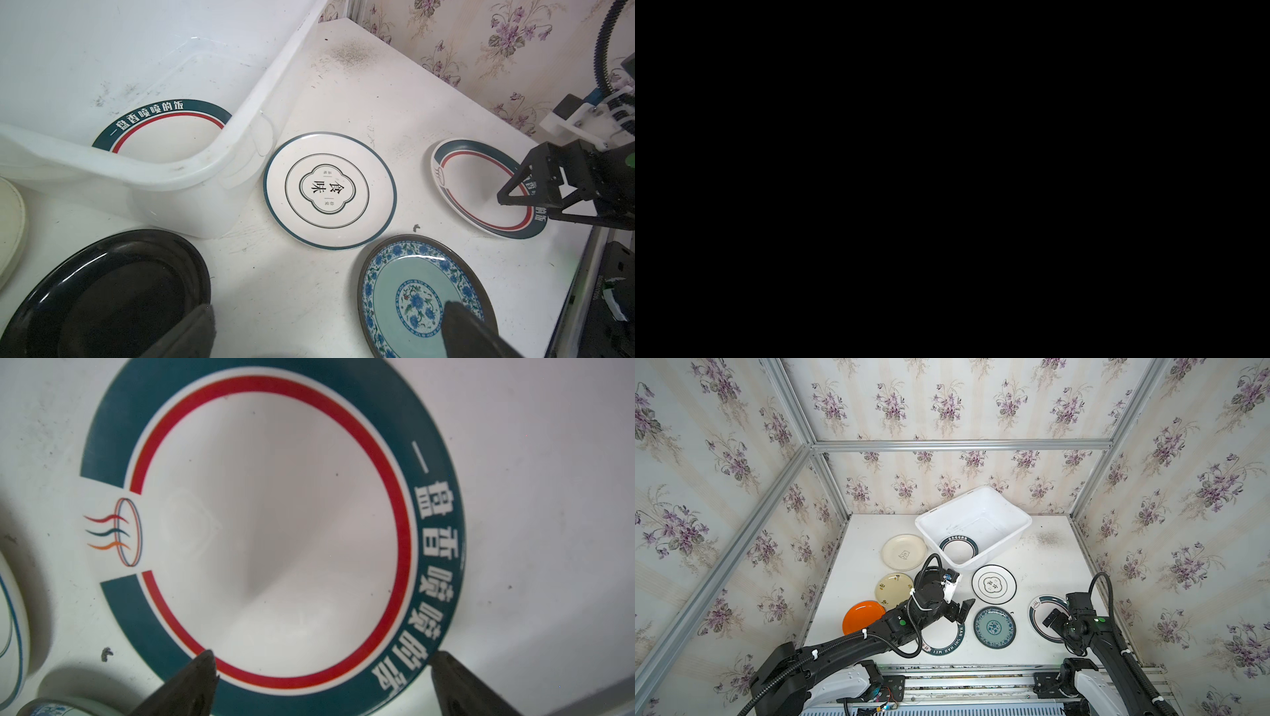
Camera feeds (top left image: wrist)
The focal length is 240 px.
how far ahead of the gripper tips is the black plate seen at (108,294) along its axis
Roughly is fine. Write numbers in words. nine centimetres
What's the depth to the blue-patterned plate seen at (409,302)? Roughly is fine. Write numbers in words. twenty-six centimetres
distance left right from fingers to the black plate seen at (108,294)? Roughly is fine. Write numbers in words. left twenty-one centimetres
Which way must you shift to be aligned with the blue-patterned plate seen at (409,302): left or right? right
